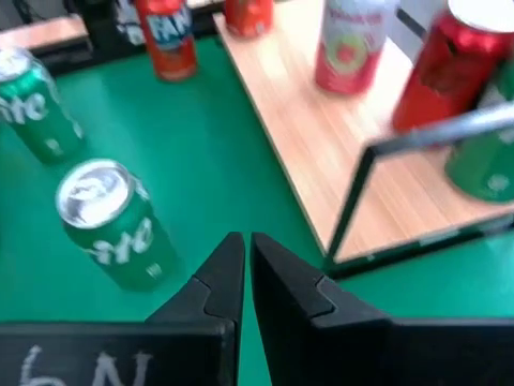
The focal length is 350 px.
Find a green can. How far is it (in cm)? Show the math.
Pixel: (20, 89)
Endpoints: (7, 121), (54, 84)
Size in pixels = sqrt((54 - 7)**2 + (121 - 84)**2) = 60 px
Physical size ~ 6.3 cm
Distance = focal length * physical size / size in pixels = 350 * 6.3 / 60 = 36.8 cm
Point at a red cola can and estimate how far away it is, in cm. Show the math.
Pixel: (168, 16)
Endpoints: (145, 42), (192, 33)
Size in pixels = sqrt((192 - 145)**2 + (42 - 33)**2) = 48 px
Physical size ~ 6.1 cm
Distance = focal length * physical size / size in pixels = 350 * 6.1 / 48 = 44.5 cm
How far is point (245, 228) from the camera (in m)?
0.352
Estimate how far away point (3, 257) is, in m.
0.359
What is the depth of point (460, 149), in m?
0.281
